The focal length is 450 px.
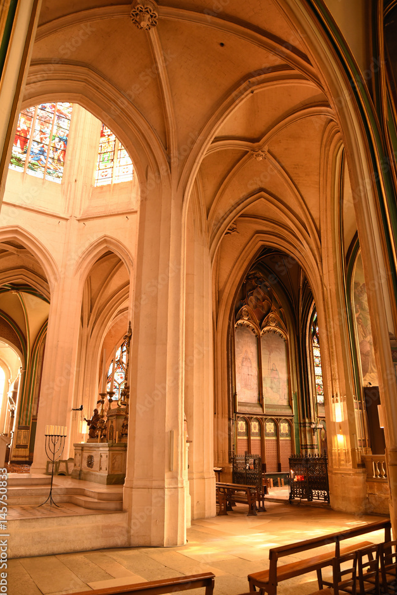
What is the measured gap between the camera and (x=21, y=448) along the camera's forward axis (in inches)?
960

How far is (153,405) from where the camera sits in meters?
8.23

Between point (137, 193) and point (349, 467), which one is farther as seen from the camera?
point (137, 193)

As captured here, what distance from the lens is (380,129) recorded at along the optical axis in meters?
6.95

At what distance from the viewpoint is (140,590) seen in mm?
2977

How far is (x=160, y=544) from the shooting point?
7481mm

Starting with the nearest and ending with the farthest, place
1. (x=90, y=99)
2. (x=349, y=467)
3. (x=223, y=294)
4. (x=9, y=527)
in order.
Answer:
1. (x=9, y=527)
2. (x=90, y=99)
3. (x=349, y=467)
4. (x=223, y=294)

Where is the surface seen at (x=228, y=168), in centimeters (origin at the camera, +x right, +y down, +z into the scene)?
(89, -385, 1340)

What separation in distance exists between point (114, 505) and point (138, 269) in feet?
14.6

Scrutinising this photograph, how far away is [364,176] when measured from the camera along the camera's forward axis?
689 cm

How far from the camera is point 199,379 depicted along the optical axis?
11640 millimetres

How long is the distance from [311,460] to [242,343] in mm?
7347

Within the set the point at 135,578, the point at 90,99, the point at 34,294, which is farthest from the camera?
the point at 34,294

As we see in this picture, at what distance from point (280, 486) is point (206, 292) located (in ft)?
42.8

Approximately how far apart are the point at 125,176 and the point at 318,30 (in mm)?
11081

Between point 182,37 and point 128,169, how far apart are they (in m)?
8.57

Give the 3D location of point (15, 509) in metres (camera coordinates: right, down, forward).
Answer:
(-3.29, 3.80, 8.06)

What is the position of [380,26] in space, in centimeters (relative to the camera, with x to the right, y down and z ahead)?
(291, -433, 718)

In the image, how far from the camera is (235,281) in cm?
1897

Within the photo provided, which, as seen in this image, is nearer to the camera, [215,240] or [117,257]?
[215,240]

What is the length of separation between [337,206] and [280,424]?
1263 centimetres

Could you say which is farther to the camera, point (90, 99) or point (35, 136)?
point (35, 136)

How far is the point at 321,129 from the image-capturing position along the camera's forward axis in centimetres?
1248
